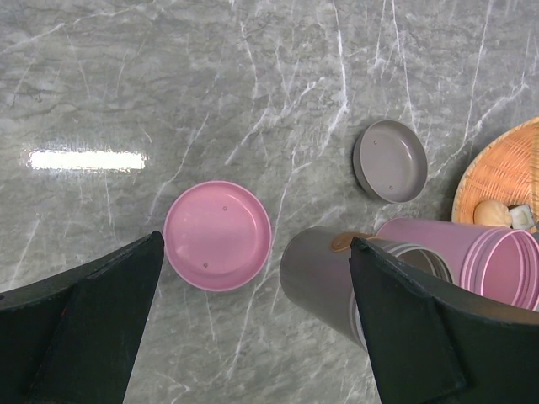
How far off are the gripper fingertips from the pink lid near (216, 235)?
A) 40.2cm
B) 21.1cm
B
